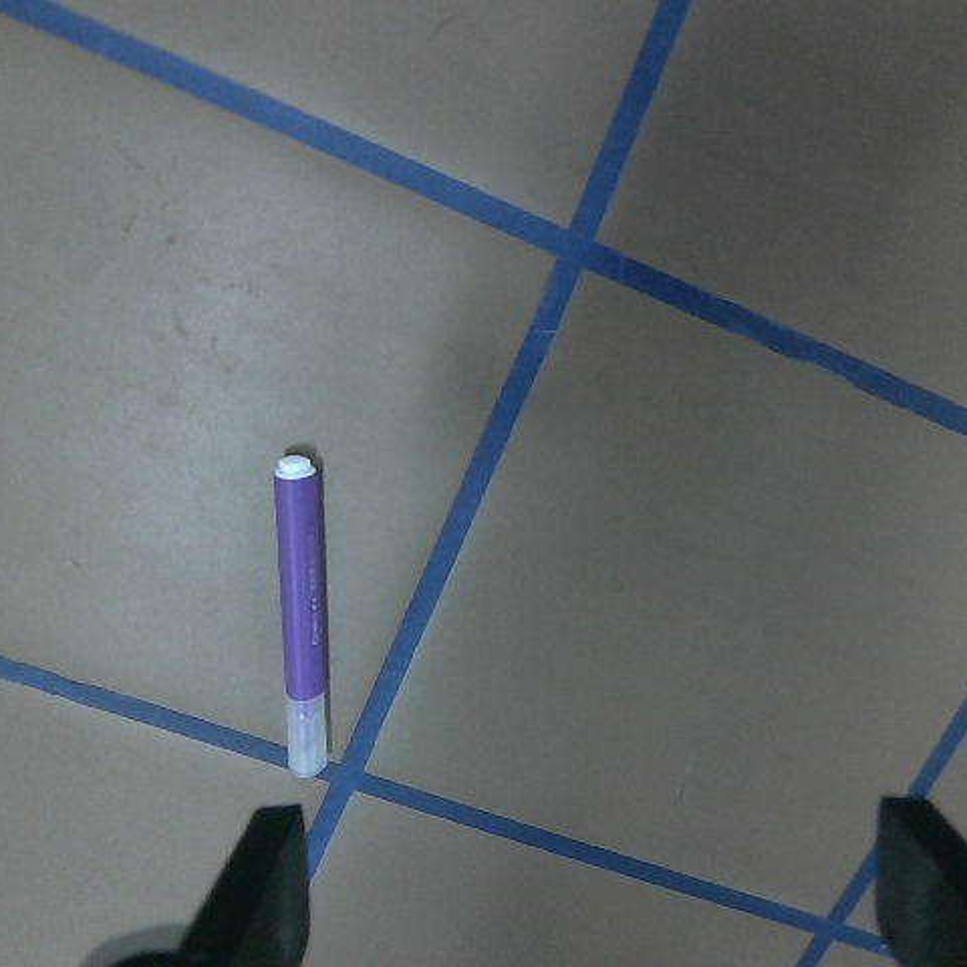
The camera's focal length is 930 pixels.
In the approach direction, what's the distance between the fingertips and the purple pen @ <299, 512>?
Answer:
19.3 centimetres from the fingertips.
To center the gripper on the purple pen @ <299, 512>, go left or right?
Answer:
I'm going with left.
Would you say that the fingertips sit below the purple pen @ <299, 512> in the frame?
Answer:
Yes.
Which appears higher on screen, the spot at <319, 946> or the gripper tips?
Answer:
In the image, the gripper tips appear higher than the spot at <319, 946>.
